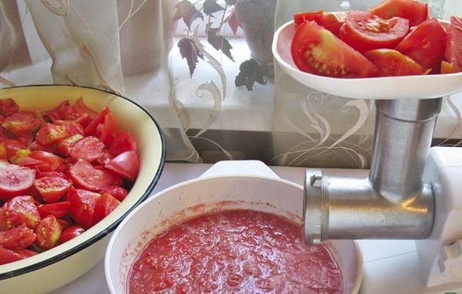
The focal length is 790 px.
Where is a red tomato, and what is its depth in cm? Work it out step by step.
Pixel: (327, 54)
Endpoints: (293, 38), (375, 75)
Size in the image = √((375 - 293)² + (75 - 38)²) = 90 px
Physical size ≈ 7.0 cm
Distance from the camera = focal length × physical size / size in the image = 790 × 7.0 / 90 = 61.4 cm
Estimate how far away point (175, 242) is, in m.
0.810
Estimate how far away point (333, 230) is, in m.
0.710
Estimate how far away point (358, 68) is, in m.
0.614
